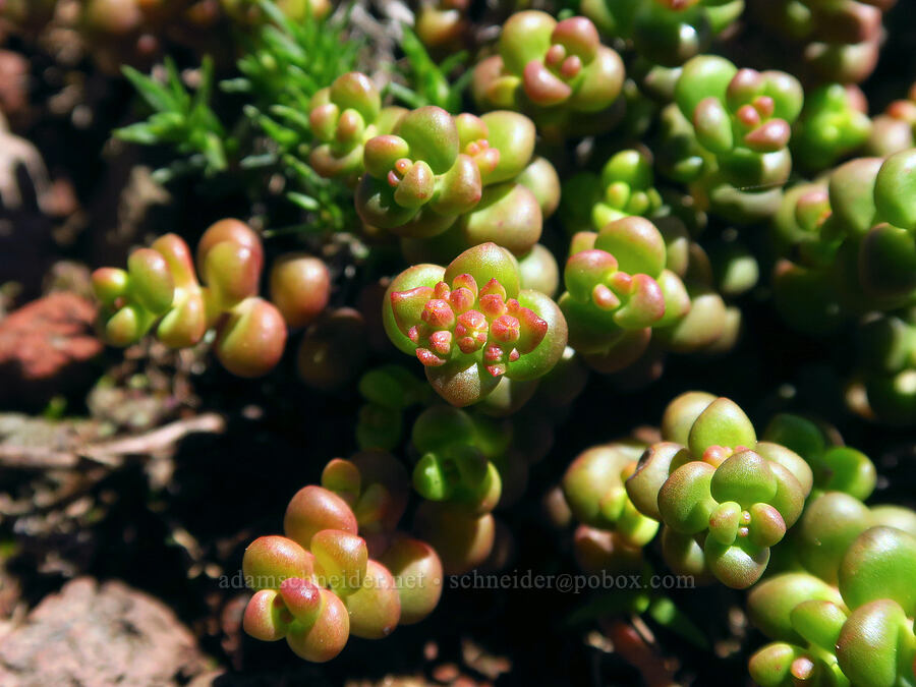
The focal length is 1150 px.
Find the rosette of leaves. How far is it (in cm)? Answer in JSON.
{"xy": [340, 565], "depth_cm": 8.5}
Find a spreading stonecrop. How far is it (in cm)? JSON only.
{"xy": [434, 168], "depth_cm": 8.9}
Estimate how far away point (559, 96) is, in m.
0.10
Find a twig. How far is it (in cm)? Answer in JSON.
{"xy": [153, 440], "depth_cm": 10.7}
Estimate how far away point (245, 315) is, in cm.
9.8
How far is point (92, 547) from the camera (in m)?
0.11
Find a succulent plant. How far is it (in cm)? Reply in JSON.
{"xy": [213, 299], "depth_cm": 9.8}
